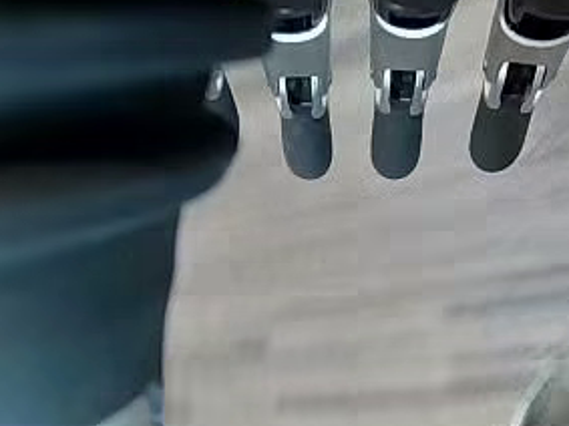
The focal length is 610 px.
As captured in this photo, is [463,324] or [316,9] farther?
[463,324]

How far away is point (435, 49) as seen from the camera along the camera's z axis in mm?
146

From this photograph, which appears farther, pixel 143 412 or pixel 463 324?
pixel 463 324

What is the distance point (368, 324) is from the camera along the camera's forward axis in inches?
28.11

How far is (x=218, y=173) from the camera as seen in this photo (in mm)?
72

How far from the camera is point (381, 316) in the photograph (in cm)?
70.6

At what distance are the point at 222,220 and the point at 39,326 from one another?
77.2 cm

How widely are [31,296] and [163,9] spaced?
0.110 ft

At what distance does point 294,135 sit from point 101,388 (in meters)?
0.101

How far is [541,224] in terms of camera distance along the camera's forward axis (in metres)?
0.611

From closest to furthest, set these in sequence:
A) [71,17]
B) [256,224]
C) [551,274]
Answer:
1. [71,17]
2. [551,274]
3. [256,224]

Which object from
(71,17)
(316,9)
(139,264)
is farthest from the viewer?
(316,9)

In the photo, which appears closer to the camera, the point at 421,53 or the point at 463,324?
the point at 421,53

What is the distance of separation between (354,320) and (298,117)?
0.590 meters

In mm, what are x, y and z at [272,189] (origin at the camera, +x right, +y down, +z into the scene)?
(-14, -28, 798)

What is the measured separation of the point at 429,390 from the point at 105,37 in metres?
0.676

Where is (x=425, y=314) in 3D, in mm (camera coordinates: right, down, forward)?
(161, 116, 676)

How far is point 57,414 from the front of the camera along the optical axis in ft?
0.258

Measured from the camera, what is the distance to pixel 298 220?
773mm

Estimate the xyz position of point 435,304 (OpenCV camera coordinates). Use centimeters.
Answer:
(17.1, 10.3, 66.9)

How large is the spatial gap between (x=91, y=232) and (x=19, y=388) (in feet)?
0.081

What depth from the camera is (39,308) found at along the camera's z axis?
7.0 centimetres

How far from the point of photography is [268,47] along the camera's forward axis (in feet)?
0.236
